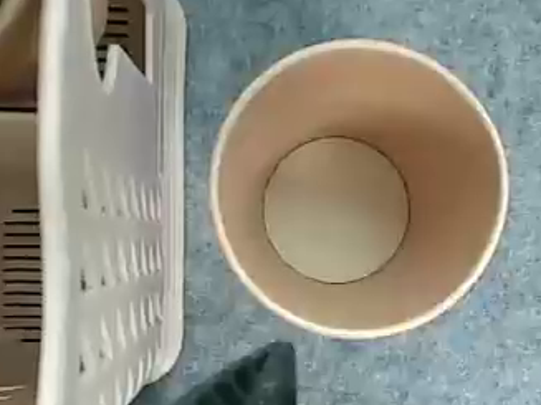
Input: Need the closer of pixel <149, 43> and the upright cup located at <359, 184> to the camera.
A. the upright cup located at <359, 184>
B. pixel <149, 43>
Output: B.
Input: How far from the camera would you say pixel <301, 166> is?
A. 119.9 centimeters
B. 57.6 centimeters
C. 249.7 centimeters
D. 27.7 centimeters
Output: D.
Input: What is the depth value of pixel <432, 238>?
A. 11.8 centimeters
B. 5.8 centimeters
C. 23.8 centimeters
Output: C.
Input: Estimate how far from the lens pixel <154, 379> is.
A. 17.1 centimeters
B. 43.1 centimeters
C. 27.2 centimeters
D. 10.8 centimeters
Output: C.
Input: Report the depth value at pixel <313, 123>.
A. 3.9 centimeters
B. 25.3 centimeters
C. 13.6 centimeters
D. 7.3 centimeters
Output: B.
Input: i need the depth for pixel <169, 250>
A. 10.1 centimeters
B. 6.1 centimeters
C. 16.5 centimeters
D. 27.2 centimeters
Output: D.
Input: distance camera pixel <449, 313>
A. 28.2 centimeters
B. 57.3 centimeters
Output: A.
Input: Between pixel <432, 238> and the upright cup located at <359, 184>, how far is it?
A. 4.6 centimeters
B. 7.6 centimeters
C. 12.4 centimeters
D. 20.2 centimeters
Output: A.
